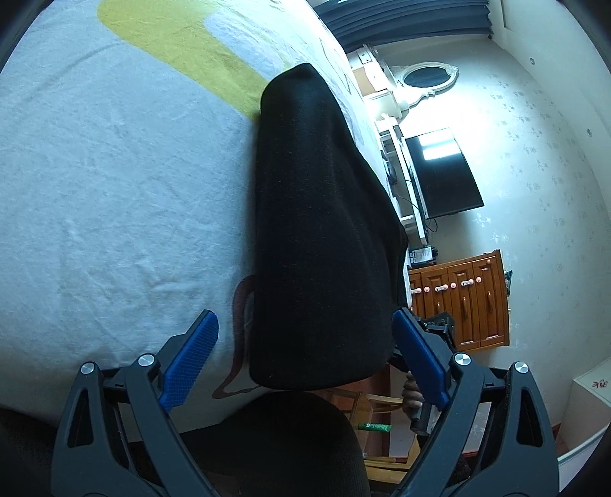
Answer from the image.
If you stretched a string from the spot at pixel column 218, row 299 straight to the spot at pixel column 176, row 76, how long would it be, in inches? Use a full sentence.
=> The straight-line distance between the spot at pixel column 218, row 299 and the spot at pixel column 176, row 76 is 5.4 in.
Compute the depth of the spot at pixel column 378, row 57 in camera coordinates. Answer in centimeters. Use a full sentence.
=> The spot at pixel column 378, row 57 has a depth from the camera of 229.7 cm.
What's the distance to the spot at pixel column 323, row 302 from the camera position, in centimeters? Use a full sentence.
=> From the viewpoint of this photo, the spot at pixel column 323, row 302 is 11.7 cm away.
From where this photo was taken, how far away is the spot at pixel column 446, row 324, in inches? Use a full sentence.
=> The spot at pixel column 446, row 324 appears at a camera distance of 13.3 in.
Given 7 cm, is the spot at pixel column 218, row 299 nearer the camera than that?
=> no
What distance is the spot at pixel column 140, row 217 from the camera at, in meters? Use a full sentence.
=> Relative to the camera, the spot at pixel column 140, row 217 sits at a depth of 0.081 m.
